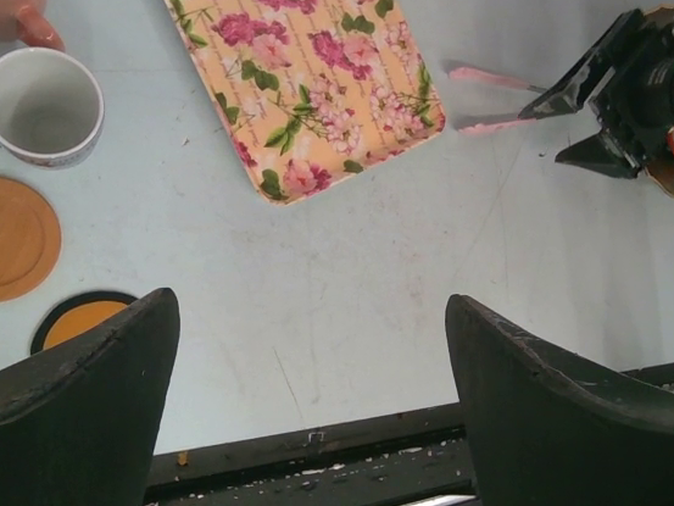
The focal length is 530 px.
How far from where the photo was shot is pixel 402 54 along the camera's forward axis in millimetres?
516

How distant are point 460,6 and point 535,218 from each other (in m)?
0.242

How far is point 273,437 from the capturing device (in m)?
0.441

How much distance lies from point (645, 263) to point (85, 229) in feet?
2.043

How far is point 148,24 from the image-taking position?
0.419 m

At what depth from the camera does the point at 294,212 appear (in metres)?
0.461

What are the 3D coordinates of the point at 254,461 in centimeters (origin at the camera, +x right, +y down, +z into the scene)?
(-6.9, 17.3, 43.4)

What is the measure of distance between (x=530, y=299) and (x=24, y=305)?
47.6cm

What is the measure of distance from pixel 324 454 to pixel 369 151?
27.6cm

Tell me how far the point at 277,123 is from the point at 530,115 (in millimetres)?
244

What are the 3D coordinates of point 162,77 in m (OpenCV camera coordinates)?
(-0.143, -0.144, 0.421)

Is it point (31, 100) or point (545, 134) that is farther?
point (545, 134)

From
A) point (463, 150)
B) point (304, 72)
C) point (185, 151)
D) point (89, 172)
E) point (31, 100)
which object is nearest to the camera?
point (31, 100)

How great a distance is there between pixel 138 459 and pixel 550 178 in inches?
22.38

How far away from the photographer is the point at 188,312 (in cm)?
41.7

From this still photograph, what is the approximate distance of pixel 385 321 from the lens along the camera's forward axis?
0.492m

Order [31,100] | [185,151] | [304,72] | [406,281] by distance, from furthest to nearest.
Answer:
[406,281] → [304,72] → [185,151] → [31,100]

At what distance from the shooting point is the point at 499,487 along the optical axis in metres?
0.109

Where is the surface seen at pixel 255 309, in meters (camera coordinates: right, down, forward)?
(-0.069, 0.047, 0.440)

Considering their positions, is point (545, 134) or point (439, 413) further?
point (545, 134)

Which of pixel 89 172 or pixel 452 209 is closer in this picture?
pixel 89 172

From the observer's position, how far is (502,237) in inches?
22.00

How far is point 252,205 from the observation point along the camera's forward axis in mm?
446
